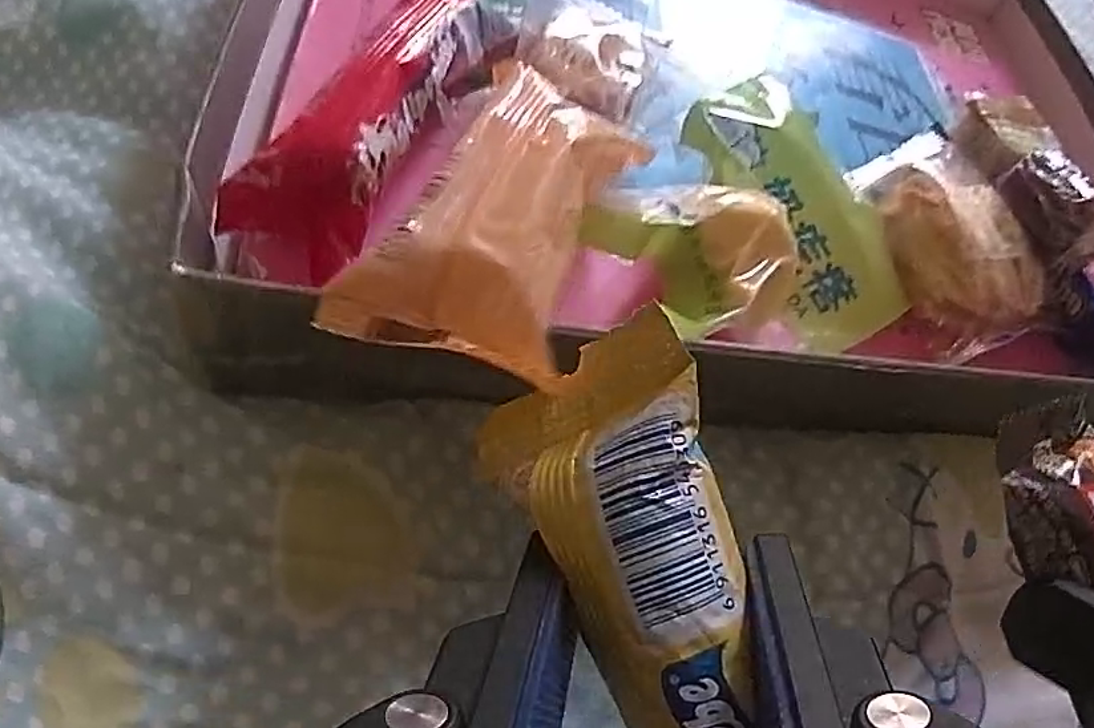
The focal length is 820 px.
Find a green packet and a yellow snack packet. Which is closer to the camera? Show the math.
Green packet: pixel (753, 134), depth ~ 20.7 cm
Yellow snack packet: pixel (605, 465), depth ~ 10.7 cm
Depths: 10.7 < 20.7
Closer to the camera: yellow snack packet
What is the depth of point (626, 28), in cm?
19.4
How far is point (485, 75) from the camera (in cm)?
19.5
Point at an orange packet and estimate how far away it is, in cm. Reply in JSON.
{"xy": [480, 261], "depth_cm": 12.4}
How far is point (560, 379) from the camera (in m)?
0.117
